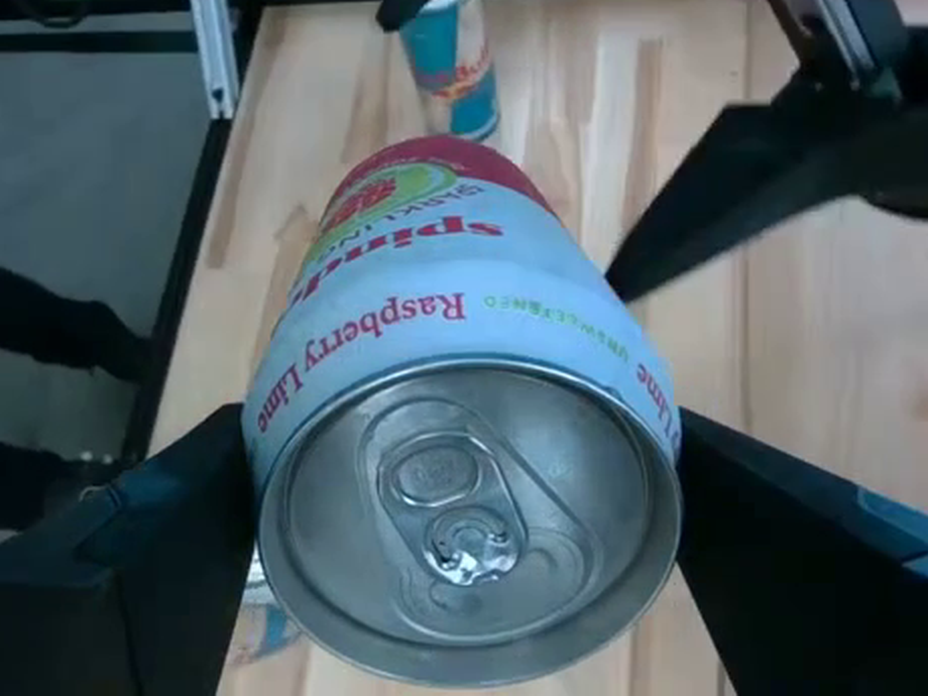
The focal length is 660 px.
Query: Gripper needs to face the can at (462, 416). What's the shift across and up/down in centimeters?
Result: 0.4cm left and 1.3cm up
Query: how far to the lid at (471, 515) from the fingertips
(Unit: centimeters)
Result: 1.7cm
